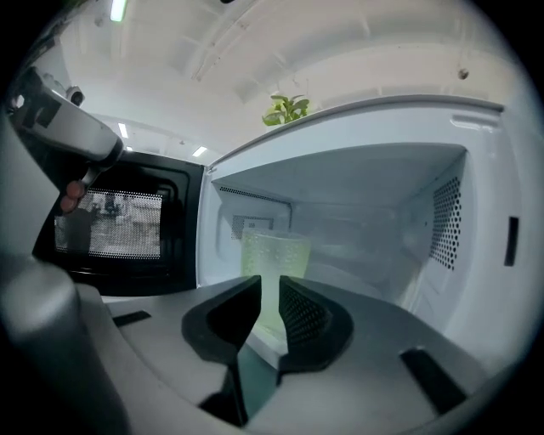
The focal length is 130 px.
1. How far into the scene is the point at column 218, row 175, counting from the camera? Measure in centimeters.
19.0
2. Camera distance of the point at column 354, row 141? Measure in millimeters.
65
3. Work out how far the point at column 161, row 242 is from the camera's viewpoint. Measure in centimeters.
17.7
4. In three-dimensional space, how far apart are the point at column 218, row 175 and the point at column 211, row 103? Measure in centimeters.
335.2
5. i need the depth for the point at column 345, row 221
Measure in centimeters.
29.5
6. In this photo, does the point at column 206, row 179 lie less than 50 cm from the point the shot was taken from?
Yes
